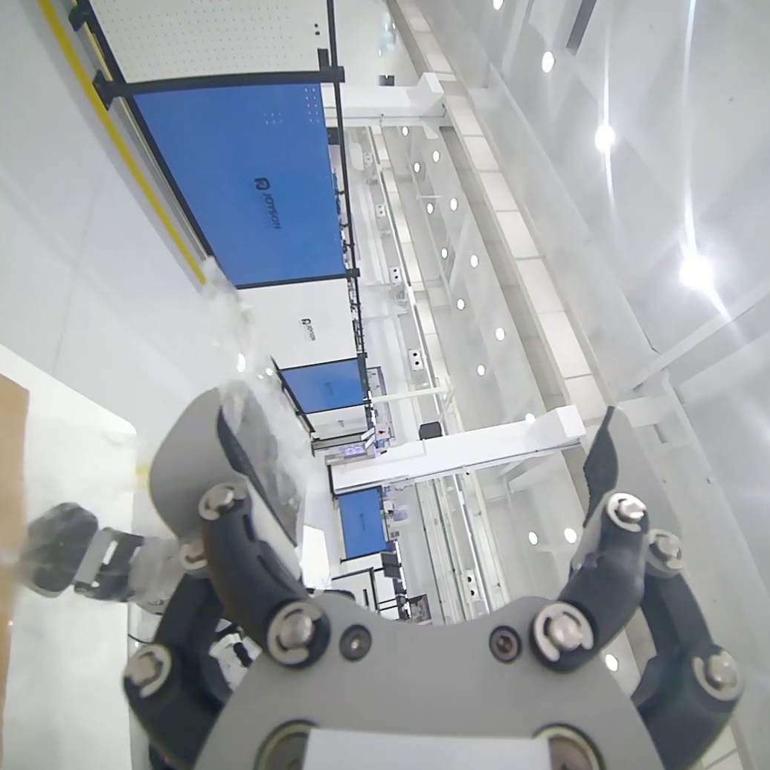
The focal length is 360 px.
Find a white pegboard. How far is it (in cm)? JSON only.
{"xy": [155, 39], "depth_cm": 145.6}
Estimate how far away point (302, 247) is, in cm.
271.2
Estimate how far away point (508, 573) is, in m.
7.441
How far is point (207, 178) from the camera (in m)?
2.081
